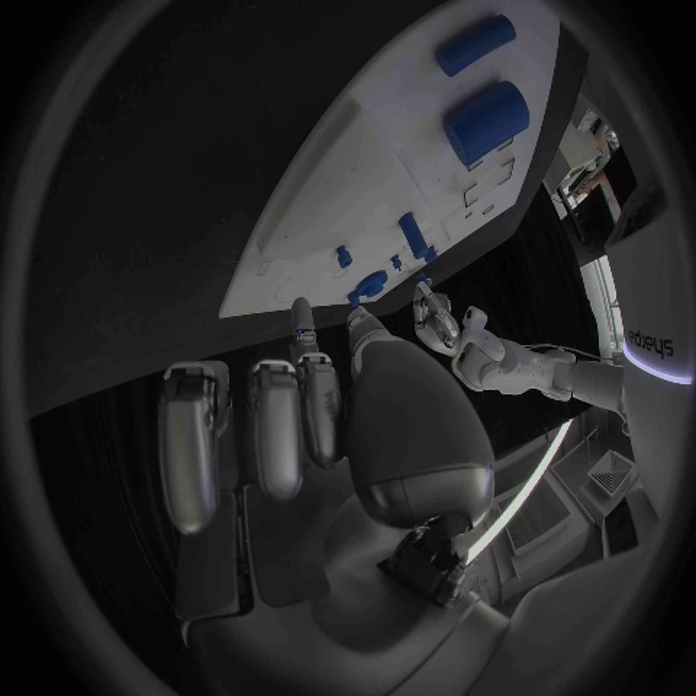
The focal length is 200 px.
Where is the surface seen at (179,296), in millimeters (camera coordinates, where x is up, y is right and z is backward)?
(39, -156, -143)

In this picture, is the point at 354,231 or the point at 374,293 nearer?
the point at 354,231

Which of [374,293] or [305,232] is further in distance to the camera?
[374,293]

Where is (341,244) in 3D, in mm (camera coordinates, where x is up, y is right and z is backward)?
(78, -2, -173)

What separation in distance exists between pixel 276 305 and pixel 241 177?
169 millimetres

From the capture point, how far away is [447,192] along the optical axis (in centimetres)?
17.9

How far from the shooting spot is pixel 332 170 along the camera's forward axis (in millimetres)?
97

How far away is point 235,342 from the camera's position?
30.6 cm

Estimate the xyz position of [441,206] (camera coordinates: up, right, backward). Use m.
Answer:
(0.144, 0.125, -0.204)

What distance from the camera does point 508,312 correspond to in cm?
115.1

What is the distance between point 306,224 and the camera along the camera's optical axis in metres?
0.13

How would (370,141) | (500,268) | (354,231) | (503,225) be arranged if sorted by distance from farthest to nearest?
(500,268) → (503,225) → (354,231) → (370,141)

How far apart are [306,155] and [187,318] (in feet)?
0.61

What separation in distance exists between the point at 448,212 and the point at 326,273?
186 mm

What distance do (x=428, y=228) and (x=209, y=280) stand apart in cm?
27.9

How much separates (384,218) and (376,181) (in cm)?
4.7

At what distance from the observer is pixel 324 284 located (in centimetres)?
27.2

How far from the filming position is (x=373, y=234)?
0.596ft

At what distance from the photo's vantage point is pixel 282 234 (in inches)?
4.95

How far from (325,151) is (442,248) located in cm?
33.3

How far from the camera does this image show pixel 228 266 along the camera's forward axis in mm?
152

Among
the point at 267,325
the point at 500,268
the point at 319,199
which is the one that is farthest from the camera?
the point at 500,268

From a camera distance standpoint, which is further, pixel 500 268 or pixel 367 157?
pixel 500 268
